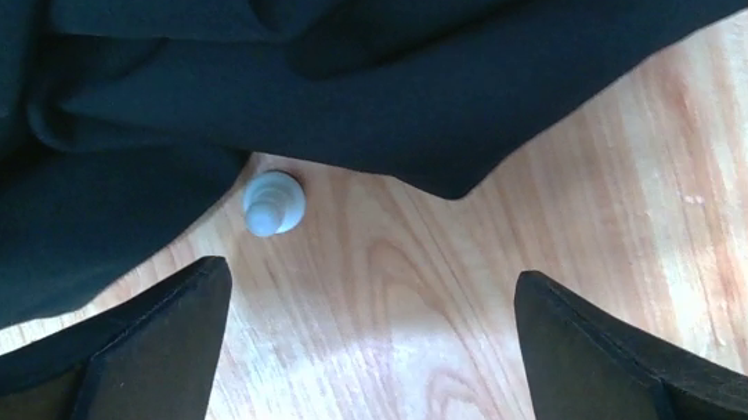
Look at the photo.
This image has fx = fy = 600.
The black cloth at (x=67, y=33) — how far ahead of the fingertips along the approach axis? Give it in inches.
0.2 in forward.

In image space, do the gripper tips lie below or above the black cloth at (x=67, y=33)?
The gripper tips appear below the black cloth at (x=67, y=33) in the picture.

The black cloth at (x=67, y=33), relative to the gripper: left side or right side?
Left, that's it.

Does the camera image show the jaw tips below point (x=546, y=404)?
Nope.

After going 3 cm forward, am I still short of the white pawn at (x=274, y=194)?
Nope

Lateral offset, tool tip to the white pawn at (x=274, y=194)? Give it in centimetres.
2.5 cm left, roughly.

